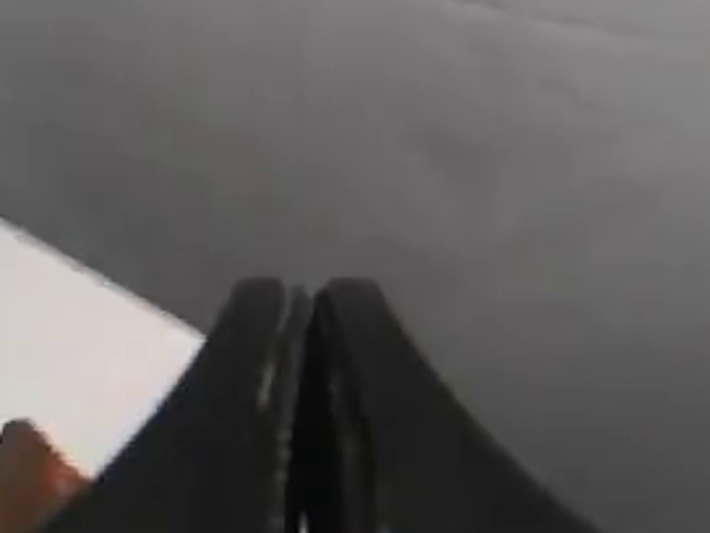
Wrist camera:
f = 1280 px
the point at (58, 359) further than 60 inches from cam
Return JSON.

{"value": false}

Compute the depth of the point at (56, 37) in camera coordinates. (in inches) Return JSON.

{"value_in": 40.4}

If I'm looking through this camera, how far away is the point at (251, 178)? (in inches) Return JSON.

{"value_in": 41.2}

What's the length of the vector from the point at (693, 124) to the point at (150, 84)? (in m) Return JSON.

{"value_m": 0.421}

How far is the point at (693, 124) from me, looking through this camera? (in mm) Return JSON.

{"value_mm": 883}

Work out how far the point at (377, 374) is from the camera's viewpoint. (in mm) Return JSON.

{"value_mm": 98}

